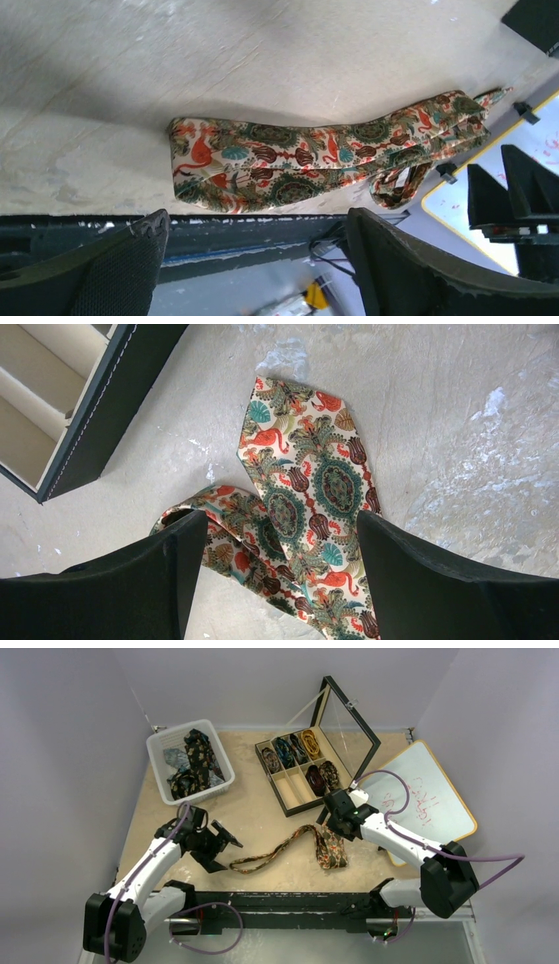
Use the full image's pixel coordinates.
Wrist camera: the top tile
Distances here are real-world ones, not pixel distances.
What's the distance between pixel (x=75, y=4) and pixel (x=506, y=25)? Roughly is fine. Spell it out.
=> two hundred ninety millimetres
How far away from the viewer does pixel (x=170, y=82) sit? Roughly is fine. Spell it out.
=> one hundred forty-seven millimetres
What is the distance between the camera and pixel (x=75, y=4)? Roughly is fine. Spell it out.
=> one hundred four millimetres
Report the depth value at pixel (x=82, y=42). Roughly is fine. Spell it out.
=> one hundred fifteen millimetres
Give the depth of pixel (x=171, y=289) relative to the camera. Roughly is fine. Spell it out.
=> three hundred sixty-seven millimetres
